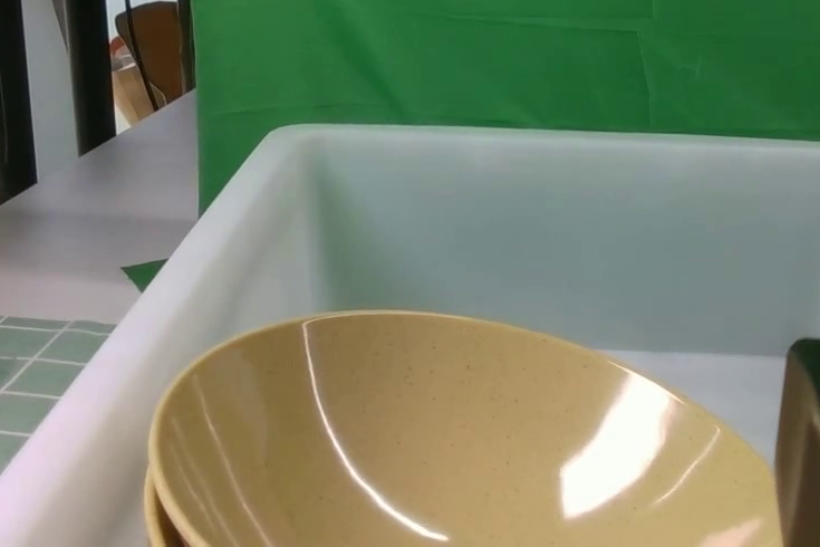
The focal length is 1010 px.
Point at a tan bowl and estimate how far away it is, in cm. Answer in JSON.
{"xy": [365, 428], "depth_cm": 42.6}
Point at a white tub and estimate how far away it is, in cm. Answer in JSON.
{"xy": [683, 249], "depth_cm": 67.0}
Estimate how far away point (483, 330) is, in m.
0.457
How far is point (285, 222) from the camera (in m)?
0.603
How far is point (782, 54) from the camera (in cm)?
66.7
